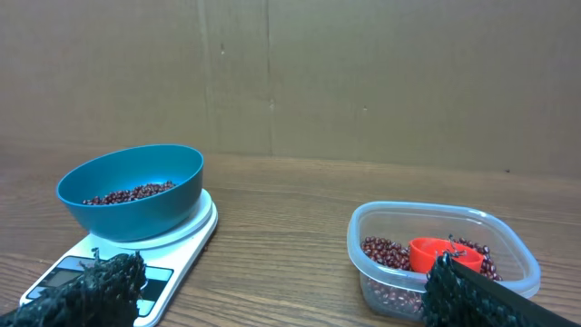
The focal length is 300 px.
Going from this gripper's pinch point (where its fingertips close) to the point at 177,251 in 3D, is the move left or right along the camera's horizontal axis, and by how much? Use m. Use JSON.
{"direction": "left", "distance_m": 0.131}

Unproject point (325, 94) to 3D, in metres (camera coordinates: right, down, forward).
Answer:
(0.074, -0.134, 0.587)

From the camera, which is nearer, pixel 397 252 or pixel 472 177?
pixel 397 252

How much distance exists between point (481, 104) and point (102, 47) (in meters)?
0.793

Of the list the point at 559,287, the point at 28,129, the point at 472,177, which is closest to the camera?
the point at 559,287

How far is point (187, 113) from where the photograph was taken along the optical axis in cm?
67.2

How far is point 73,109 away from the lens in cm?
73.9

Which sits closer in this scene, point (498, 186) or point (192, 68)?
point (498, 186)

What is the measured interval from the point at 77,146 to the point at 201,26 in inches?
18.18

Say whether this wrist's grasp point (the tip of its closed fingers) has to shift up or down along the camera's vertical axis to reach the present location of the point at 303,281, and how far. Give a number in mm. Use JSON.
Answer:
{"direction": "down", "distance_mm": 99}

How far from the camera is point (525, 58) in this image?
48.9 centimetres

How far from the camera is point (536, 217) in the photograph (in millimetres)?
425

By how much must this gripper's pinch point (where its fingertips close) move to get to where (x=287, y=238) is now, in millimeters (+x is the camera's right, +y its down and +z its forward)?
(-1, 68, 304)

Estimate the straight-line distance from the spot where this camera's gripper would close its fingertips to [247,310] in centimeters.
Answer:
23.7

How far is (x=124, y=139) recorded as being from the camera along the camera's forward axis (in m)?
0.739

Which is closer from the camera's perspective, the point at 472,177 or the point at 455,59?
the point at 455,59

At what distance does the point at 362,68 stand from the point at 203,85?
33.4 cm

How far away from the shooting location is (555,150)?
0.531m

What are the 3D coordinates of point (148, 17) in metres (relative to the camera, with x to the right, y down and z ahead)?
(-0.290, -0.299, 0.605)

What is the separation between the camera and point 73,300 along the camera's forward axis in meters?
0.064

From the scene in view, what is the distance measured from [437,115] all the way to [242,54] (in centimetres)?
39.7

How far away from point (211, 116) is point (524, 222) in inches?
23.47

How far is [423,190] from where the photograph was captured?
50.8 centimetres

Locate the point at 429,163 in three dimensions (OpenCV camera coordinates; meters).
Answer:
(0.286, 0.004, 0.592)

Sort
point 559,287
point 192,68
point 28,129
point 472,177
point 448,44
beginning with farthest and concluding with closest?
point 28,129, point 192,68, point 472,177, point 448,44, point 559,287

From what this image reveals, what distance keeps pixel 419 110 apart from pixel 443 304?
531 millimetres

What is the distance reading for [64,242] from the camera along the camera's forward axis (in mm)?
404
